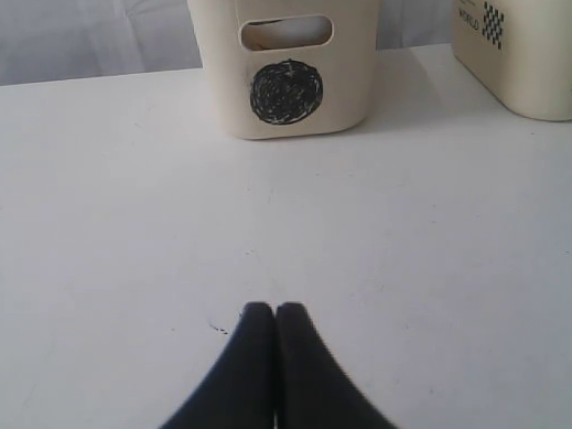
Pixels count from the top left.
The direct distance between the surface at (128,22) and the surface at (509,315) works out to 0.623m.
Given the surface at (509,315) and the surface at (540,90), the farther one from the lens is the surface at (540,90).
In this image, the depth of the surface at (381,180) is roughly 0.459m.
